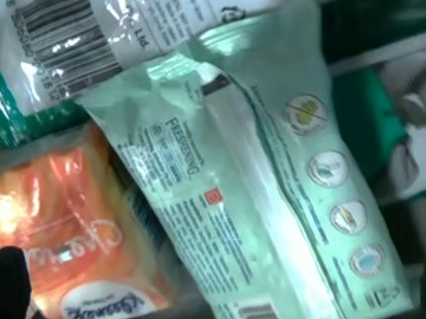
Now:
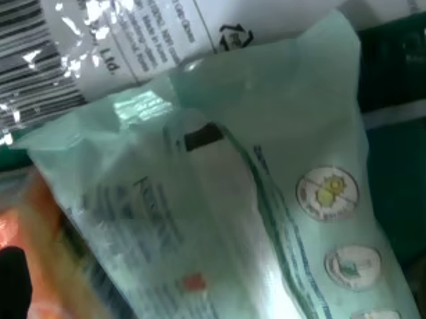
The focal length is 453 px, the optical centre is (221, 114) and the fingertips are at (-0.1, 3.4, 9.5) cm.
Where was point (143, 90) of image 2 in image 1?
[168, 57]
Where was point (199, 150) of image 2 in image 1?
[212, 95]
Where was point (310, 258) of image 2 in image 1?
[296, 167]
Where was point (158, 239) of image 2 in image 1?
[186, 163]
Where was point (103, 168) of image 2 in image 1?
[141, 115]
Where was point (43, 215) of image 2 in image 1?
[99, 152]
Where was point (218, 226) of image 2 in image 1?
[229, 150]
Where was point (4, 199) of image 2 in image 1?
[70, 142]
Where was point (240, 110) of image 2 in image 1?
[241, 62]
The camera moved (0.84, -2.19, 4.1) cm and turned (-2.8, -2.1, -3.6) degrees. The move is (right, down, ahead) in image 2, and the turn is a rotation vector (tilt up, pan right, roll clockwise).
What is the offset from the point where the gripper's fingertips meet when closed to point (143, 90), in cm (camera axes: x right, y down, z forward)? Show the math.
Match in image 1: (168, 57)
Lens distortion: small
Without the rotation = (168, 57) rotated by (2.8, 2.1, 3.6) degrees = (189, 32)
Disparity in y = 32 − 90 = -58 px
Pixels from centre = 32 − 114 = -82 px
Depth = (focal length × move down − pixels from centre × move ahead) ÷ disparity = (453 × (-2.19) − (-82) × 4.1) ÷ (-58) = (-992.07 − (-336.2)) ÷ (-58) = -655.87 ÷ (-58) = 11.3 cm
Right of the camera = (x − centre x) × depth ÷ focal length = (143 − 221) × 11.3 ÷ 453 = -1.9 cm
Down from the camera = (y − centre y) × depth ÷ focal length = (90 − 114) × 11.3 ÷ 453 = -0.6 cm
Offset = (right, down, depth) − fingertips = (-1.9, -0.6, 11.3) − (-0.1, 3.4, 9.5) = (-1.8, -4.0, 1.8) cm
Between the fingers? no
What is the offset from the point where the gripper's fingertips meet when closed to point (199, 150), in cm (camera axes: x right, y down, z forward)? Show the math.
Match in image 1: (212, 95)
Lens distortion: small
Without the rotation = (212, 95) rotated by (2.8, 2.1, 3.6) degrees = (231, 73)
Disparity in y = 73 − 150 = -77 px
Pixels from centre = 73 − 114 = -41 px
Depth = (focal length × move down − pixels from centre × move ahead) ÷ disparity = (453 × (-2.19) − (-41) × 4.1) ÷ (-77) = (-992.07 − (-168.1)) ÷ (-77) = -823.97 ÷ (-77) = 10.7 cm
Right of the camera = (x − centre x) × depth ÷ focal length = (199 − 221) × 10.7 ÷ 453 = -0.5 cm
Down from the camera = (y − centre y) × depth ÷ focal length = (150 − 114) × 10.7 ÷ 453 = 0.9 cm
Offset = (right, down, depth) − fingertips = (-0.5, 0.9, 10.7) − (-0.1, 3.4, 9.5) = (-0.4, -2.5, 1.2) cm
Between the fingers? no
